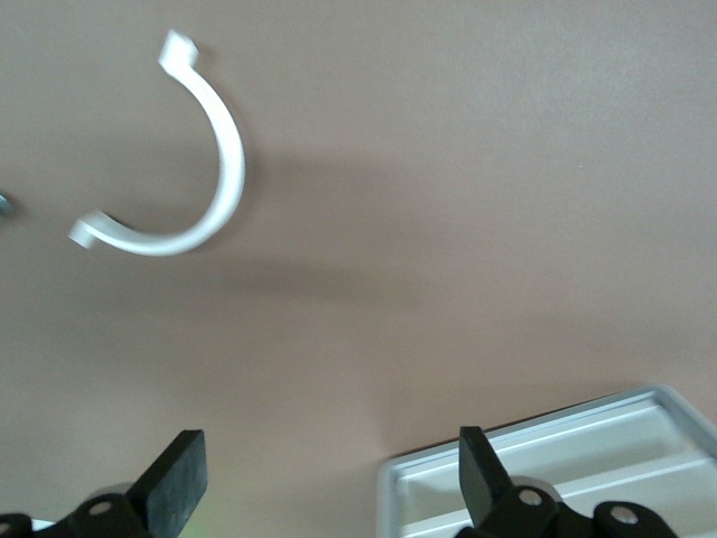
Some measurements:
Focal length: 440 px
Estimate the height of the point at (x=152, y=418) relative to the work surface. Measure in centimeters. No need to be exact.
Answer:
0 centimeters
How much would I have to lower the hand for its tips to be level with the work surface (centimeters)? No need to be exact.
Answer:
23 centimeters
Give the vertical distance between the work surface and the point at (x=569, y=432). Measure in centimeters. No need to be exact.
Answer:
3 centimeters
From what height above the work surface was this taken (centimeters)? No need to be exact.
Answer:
36 centimeters
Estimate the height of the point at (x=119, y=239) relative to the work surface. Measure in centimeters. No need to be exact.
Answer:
2 centimeters
